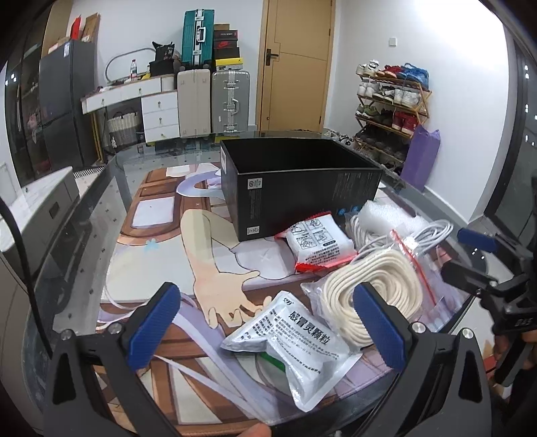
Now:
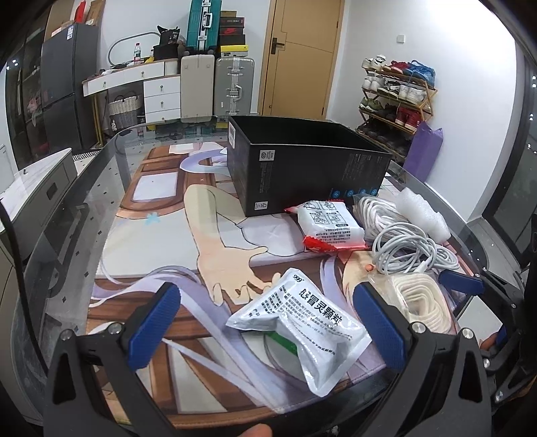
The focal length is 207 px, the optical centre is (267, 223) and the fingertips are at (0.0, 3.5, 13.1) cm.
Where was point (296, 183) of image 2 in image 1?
[285, 207]
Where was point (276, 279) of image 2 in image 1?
[267, 303]
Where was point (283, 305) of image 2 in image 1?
[273, 327]
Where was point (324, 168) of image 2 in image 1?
[312, 190]
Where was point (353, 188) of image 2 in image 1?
[344, 206]
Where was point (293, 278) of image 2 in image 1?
[283, 302]
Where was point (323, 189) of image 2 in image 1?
[314, 209]
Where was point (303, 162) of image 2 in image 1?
[290, 187]
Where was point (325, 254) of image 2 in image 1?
[315, 276]
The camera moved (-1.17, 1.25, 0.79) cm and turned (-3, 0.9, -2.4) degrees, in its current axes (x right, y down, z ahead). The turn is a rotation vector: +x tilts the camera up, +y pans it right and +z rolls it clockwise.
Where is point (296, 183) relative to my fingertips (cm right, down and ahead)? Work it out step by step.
In image 1: (285, 207)
Lens distortion: small
Without the rotation = (285, 207) rotated by (3, -0.9, 2.4) degrees = (283, 197)
Parallax in y = 197 − 183 = 14 px
Pixels from centre = 197 − 223 = -26 px
Depth = (focal length × move down − pixels from centre × move ahead) ÷ parallax = (207 × 1.25 − (-26) × 0.79) ÷ 14 = (258.75 − (-20.54)) ÷ 14 = 279.29 ÷ 14 = 19.9 cm
Right of the camera = (x − centre x) × depth ÷ focal length = (296 − 267) × 19.9 ÷ 207 = 2.8 cm
Down from the camera = (y − centre y) × depth ÷ focal length = (183 − 223) × 19.9 ÷ 207 = -3.8 cm
Offset = (right, down, depth) − fingertips = (2.8, -3.8, 19.9) − (0.0, 3.5, 13.1) = (2.8, -7.3, 6.8) cm
Between the fingers? no
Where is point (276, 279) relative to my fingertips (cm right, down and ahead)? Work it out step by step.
In image 1: (267, 303)
Lens distortion: small
Without the rotation = (267, 303) rotated by (3, -0.9, 2.4) degrees = (261, 291)
Parallax in x = 261 − 276 = -15 px
Pixels from centre = 261 − 267 = -6 px
Depth = (focal length × move right − pixels from centre × move ahead) ÷ parallax = (207 × (-1.17) − (-6) × 0.79) ÷ (-15) = (-242.19 − (-4.74)) ÷ (-15) = -237.45 ÷ (-15) = 15.8 cm
Right of the camera ≈ 0.6 cm
Down from the camera ≈ 4.4 cm
Offset = (right, down, depth) − fingertips = (0.6, 4.4, 15.8) − (0.0, 3.5, 13.1) = (0.6, 0.9, 2.7) cm
Between the fingers? no
